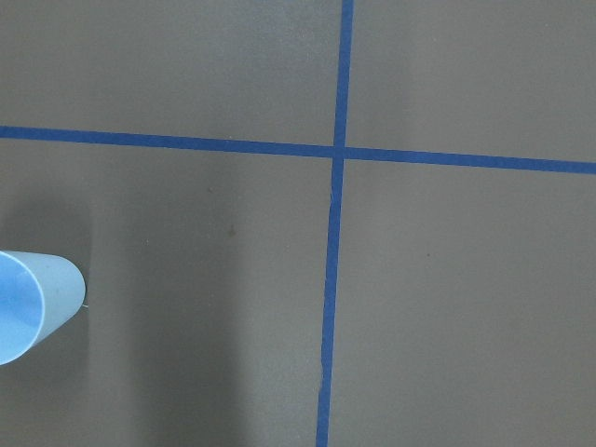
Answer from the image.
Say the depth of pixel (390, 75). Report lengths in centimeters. 37.7 cm
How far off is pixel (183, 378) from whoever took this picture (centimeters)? 37.1 cm
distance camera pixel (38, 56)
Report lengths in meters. 0.365 m
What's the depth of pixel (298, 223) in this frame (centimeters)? 37.5 cm
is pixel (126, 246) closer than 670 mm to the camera Yes
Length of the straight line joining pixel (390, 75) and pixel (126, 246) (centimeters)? 27.3 cm
